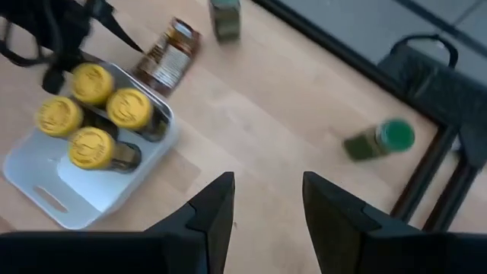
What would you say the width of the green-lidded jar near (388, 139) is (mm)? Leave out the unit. 41
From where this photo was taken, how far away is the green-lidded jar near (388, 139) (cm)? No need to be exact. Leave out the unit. 31
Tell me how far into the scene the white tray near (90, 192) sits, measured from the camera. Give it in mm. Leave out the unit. 378
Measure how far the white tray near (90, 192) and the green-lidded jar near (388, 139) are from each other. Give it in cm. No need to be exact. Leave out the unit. 43
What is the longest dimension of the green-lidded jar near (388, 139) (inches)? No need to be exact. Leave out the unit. 4
